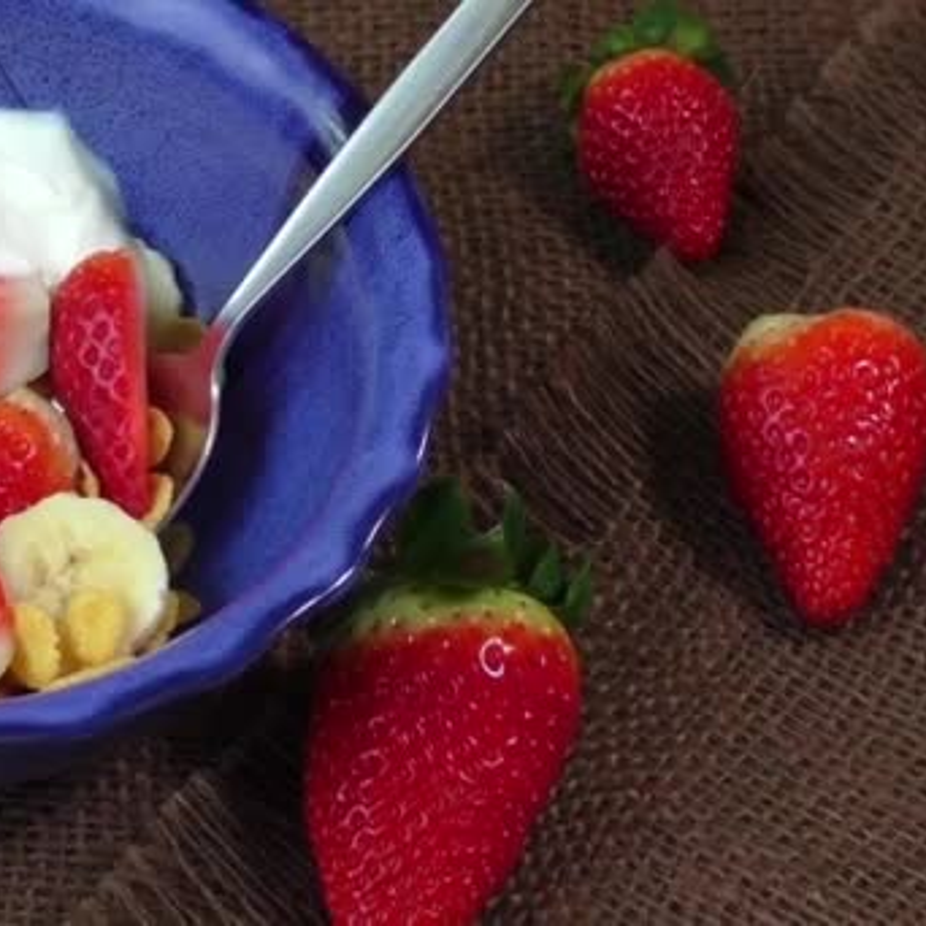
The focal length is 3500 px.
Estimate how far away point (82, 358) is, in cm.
50.4
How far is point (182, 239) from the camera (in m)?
0.54
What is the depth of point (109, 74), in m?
0.53
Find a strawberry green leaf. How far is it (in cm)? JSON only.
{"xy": [480, 553], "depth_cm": 49.0}
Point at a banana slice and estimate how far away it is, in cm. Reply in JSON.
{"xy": [82, 561], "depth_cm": 48.6}
